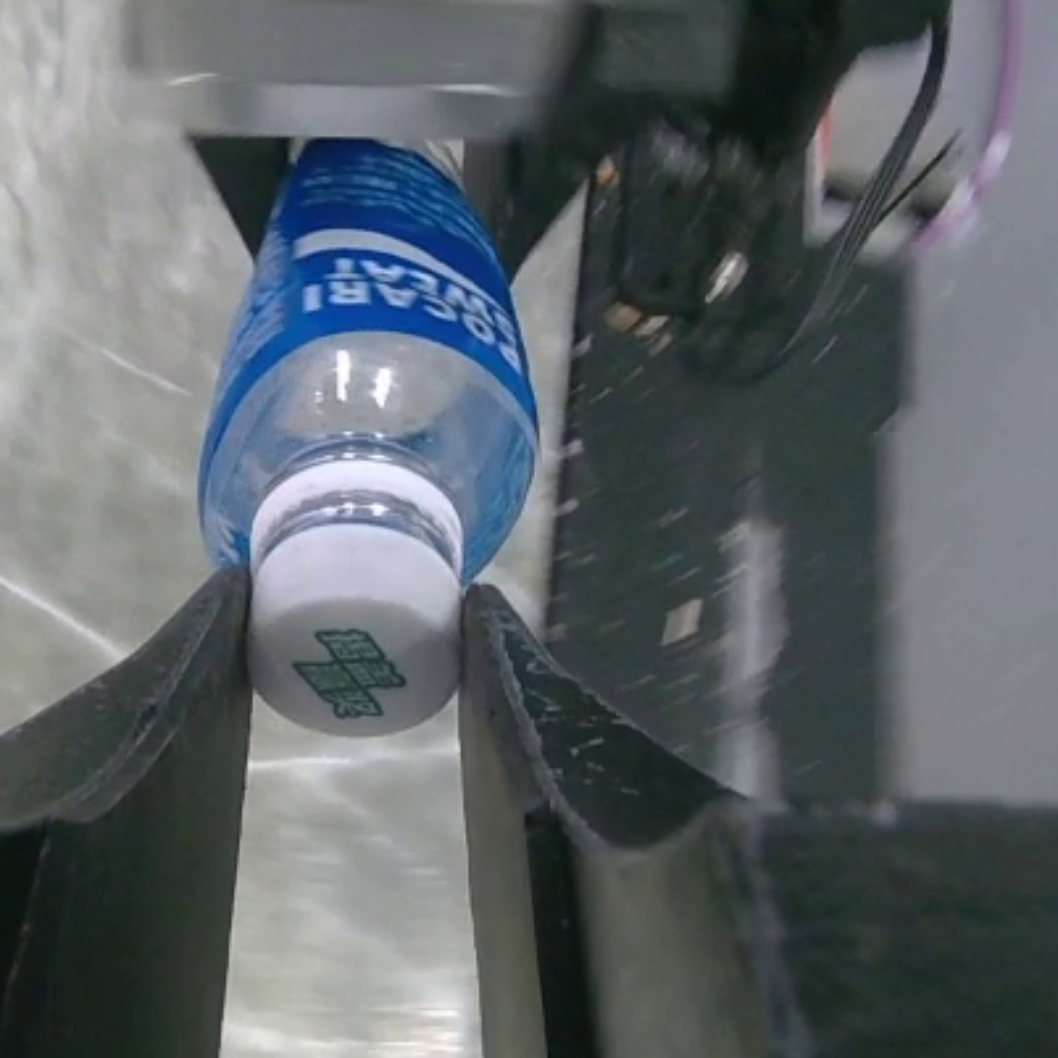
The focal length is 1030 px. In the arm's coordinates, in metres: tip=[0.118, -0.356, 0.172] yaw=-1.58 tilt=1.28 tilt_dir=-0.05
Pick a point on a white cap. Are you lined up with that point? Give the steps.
White cap: pixel (353, 598)
Going straight down, the gripper lands at: (366, 602)
Error right in the image: about -0.004 m
Error up in the image: about -0.004 m
Image right, in the arm's axes = (cos(yaw), sin(yaw)) = (cos(-1.58), sin(-1.58)) = (-0.009, -1.000)
Image up, in the arm's axes = (-sin(yaw), cos(yaw)) = (1.000, -0.009)
Move = error right * image right + error up * image up = -0.004 * (-0.009, -1.000) + (-0.004) * (1.000, -0.009) = (-0.004, 0.004) m
New position = tip + move = (0.118, -0.356) + (-0.004, 0.004) = (0.114, -0.352) m
Distance to move = sqrt((-0.004)^2 + 0.004^2) = 0.006 m
Lined up (within 0.02 m)? 0.006 < 0.02, so yes
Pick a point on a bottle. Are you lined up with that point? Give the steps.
Bottle: pixel (372, 435)
Going straight down, the gripper lands at: (366, 602)
Error right in the image: about -0.001 m
Error up in the image: about 0.022 m
Image right, in the arm's axes = (cos(yaw), sin(yaw)) = (cos(-1.58), sin(-1.58)) = (-0.009, -1.000)
Image up, in the arm's axes = (-sin(yaw), cos(yaw)) = (1.000, -0.009)
Move = error right * image right + error up * image up = -0.001 * (-0.009, -1.000) + 0.022 * (1.000, -0.009) = (0.022, 0.001) m
New position = tip + move = (0.118, -0.356) + (0.022, 0.001) = (0.140, -0.355) m
Distance to move = sqrt(0.022^2 + 0.001^2) = 0.022 m
Lined up (within 0.02 m)? 0.022 >= 0.02, so no
